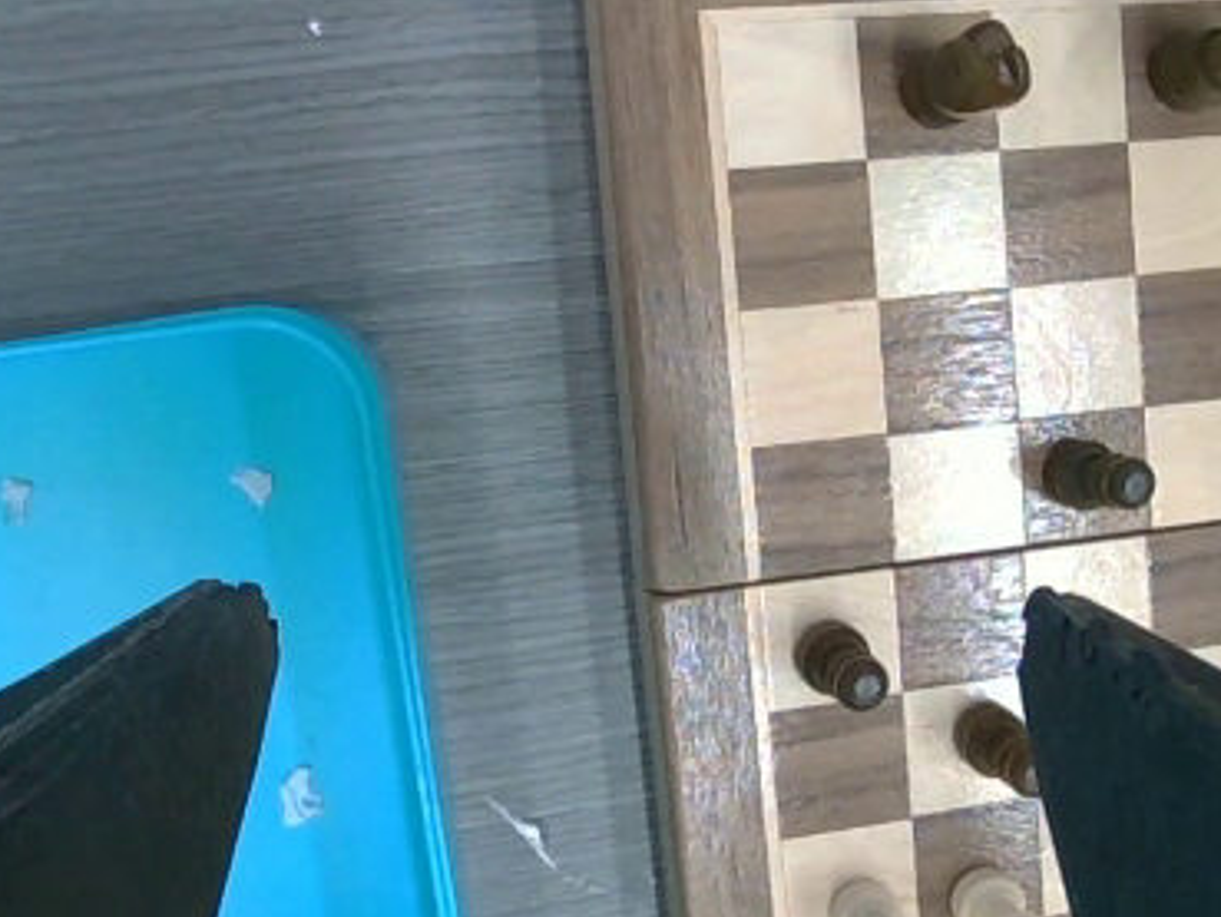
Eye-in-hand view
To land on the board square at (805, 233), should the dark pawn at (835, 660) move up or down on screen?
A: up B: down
A: up
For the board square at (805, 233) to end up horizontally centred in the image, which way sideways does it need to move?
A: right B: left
B: left
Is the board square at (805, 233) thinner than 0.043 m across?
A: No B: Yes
B: Yes
